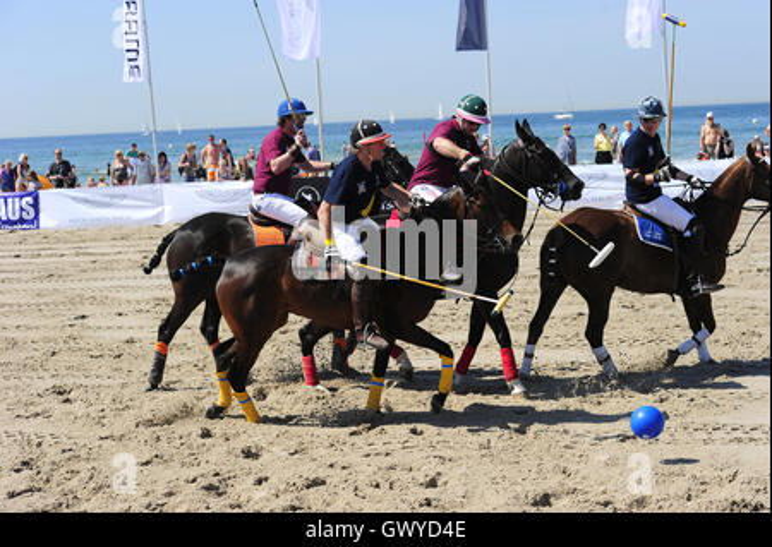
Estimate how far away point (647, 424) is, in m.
6.71
